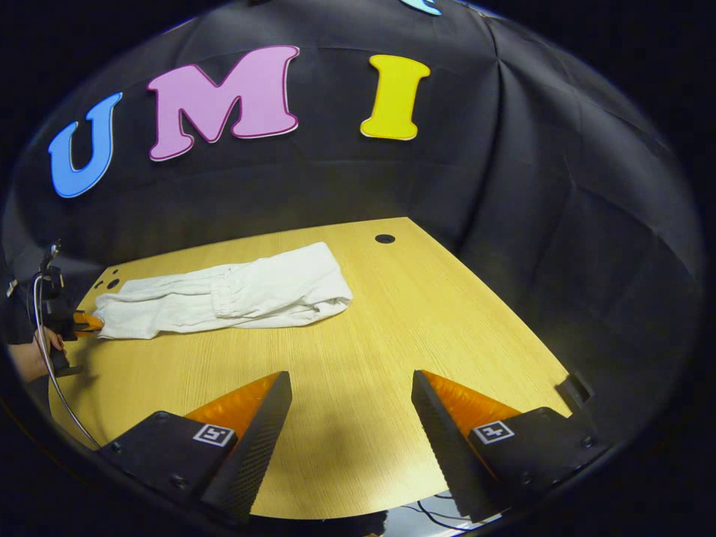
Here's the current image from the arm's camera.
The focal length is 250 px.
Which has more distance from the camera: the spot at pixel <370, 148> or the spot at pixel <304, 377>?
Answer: the spot at pixel <370, 148>
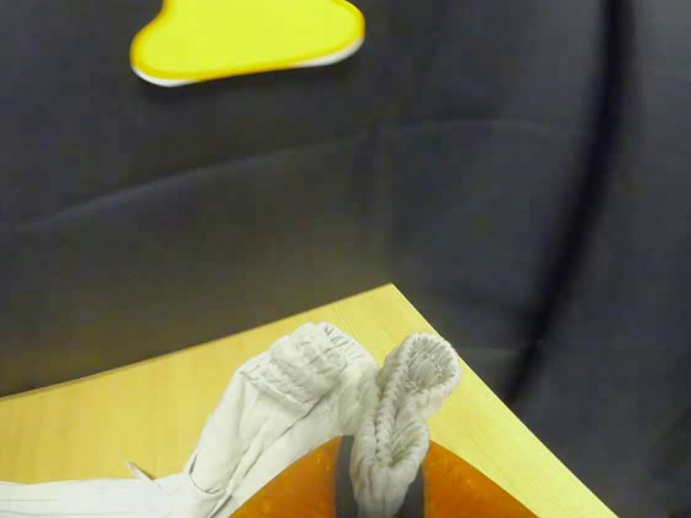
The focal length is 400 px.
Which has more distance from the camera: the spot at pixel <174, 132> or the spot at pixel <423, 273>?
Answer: the spot at pixel <423, 273>
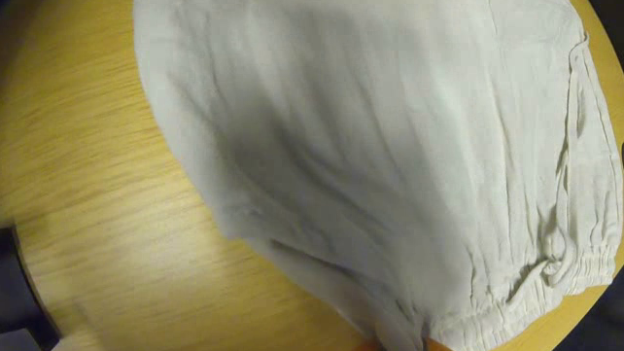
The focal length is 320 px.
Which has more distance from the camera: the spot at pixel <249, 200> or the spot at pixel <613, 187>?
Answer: the spot at pixel <613, 187>
